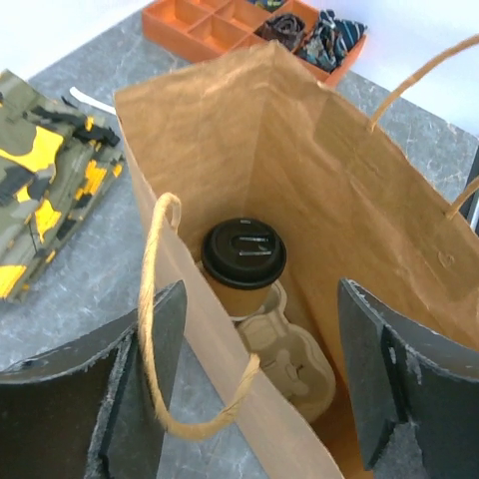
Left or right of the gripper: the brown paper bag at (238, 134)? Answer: left
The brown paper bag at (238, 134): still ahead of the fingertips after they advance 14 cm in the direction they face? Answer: yes
